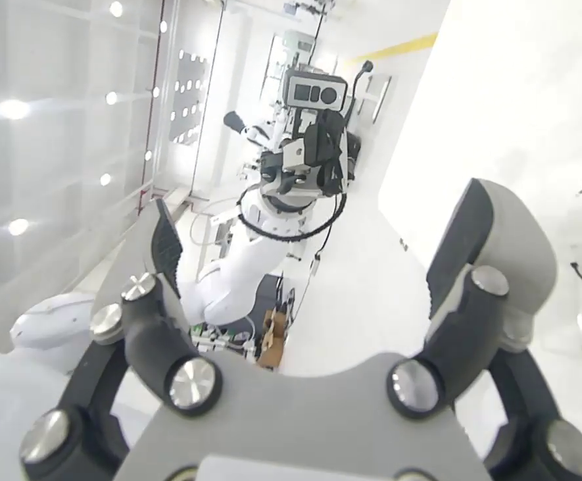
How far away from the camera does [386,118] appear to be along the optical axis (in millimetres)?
2552

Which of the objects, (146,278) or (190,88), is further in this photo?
(190,88)

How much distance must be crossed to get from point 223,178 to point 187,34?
3.616 m

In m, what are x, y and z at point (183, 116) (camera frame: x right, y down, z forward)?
(-2.756, -3.211, 7.145)

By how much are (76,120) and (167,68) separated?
108.39 inches

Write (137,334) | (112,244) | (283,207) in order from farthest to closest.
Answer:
(112,244) → (283,207) → (137,334)

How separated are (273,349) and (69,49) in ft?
19.082

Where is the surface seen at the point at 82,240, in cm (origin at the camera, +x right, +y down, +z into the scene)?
(-398.6, -9.4, 602.8)

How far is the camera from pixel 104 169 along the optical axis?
5980mm

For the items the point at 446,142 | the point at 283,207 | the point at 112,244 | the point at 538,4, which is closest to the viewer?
the point at 283,207

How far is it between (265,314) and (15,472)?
518.3 cm

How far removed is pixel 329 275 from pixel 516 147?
3153 millimetres

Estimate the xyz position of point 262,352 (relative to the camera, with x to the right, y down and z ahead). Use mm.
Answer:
(-430, 1678, 5183)

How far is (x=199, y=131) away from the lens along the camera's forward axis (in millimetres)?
7266

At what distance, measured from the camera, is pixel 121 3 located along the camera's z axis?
16.306ft

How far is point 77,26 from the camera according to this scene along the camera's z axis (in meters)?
4.357

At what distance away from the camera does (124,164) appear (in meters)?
6.545

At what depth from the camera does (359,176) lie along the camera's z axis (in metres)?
3.027

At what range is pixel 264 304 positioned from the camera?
5552mm

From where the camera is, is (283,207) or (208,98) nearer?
(283,207)

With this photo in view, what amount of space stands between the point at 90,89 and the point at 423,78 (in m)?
6.325

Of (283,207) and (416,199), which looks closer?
(283,207)

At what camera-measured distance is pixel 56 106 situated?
456.6cm
